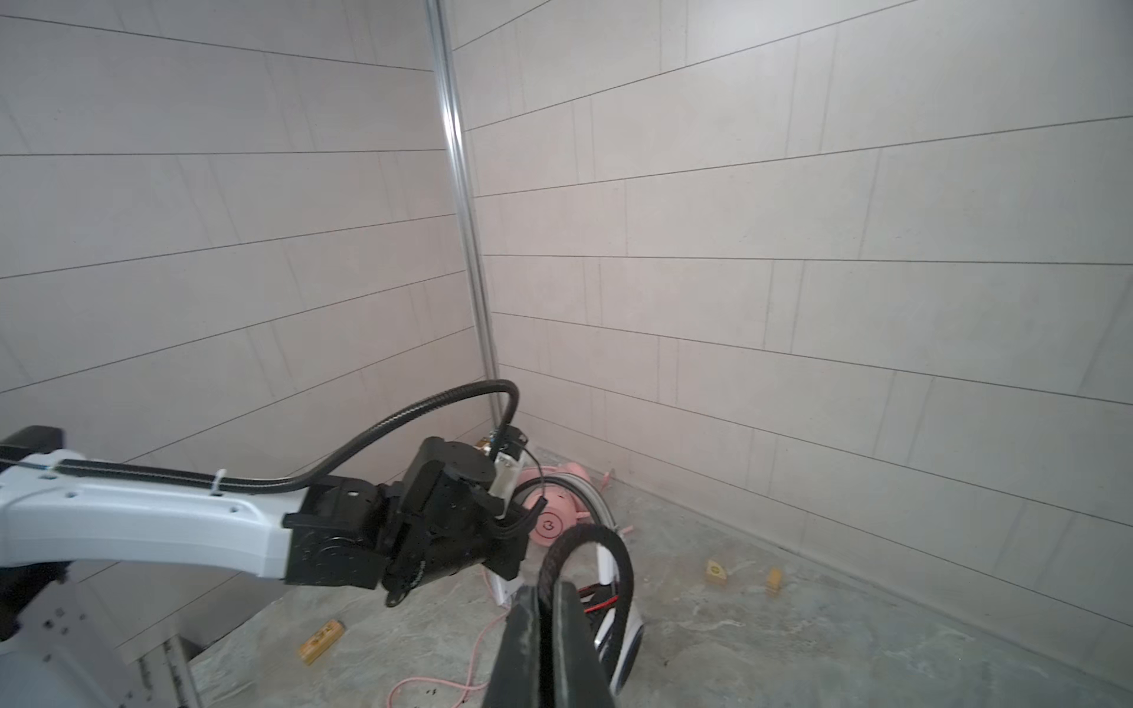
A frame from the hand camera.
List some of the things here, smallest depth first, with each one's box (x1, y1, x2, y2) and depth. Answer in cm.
1. yellow wooden block: [299, 620, 345, 665]; 62.9 cm
2. yellow wooden block: [705, 559, 728, 586]; 64.4 cm

